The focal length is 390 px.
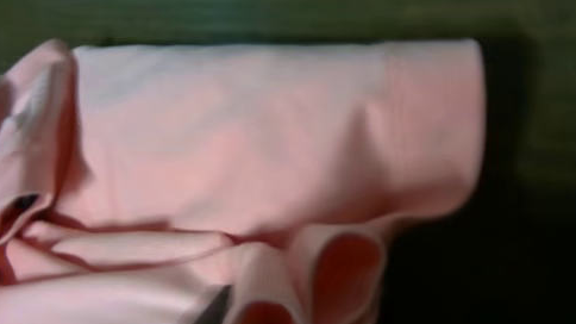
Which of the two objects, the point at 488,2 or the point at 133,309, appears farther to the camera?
the point at 133,309

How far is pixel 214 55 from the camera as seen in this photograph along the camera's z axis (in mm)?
122

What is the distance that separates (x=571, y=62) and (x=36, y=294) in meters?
0.181

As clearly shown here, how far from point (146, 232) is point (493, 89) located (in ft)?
0.355

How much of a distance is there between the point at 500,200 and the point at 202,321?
6.5 cm

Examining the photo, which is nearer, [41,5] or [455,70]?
[455,70]

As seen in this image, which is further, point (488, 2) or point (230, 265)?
point (230, 265)

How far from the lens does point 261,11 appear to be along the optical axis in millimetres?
127

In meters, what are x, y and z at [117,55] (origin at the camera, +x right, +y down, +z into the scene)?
(-0.064, -0.040, 0.145)

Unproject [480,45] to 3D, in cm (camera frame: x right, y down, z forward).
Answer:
(4.4, -2.6, 8.9)

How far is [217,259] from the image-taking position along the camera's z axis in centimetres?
11.3

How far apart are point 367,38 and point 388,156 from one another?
34mm

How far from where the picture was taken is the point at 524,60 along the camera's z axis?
0.272ft

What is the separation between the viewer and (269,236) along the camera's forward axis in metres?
0.105

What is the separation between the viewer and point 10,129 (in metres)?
0.146

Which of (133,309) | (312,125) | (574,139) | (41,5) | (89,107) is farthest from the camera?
(41,5)

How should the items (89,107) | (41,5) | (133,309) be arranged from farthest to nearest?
(41,5), (89,107), (133,309)

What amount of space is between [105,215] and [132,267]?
24 millimetres

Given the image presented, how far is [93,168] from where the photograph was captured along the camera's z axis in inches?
5.60

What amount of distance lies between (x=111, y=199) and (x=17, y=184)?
0.036 m

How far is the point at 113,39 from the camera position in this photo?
17.3cm

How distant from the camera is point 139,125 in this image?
130 millimetres

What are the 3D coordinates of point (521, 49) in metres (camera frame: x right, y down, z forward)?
(0.050, -0.024, 0.083)
